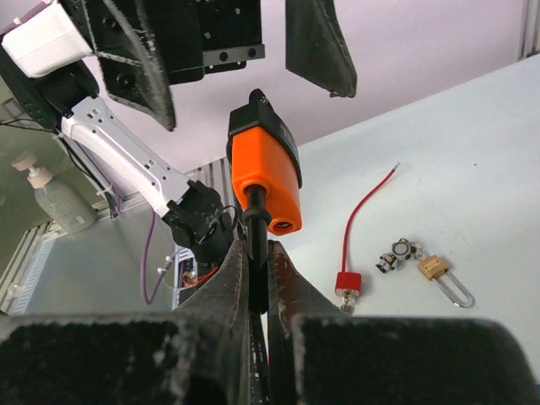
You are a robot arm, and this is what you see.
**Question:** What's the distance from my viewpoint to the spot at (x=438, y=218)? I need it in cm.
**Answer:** I'd say 55.3 centimetres.

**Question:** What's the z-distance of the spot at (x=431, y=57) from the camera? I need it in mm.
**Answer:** That's 811 millimetres.

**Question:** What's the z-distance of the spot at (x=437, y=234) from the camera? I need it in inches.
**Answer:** Roughly 21.0 inches from the viewpoint.

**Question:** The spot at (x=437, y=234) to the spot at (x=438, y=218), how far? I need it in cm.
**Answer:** My estimate is 3.1 centimetres.

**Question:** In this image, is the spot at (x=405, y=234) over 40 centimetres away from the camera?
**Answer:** Yes

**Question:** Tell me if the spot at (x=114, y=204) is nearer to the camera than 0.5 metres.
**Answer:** No

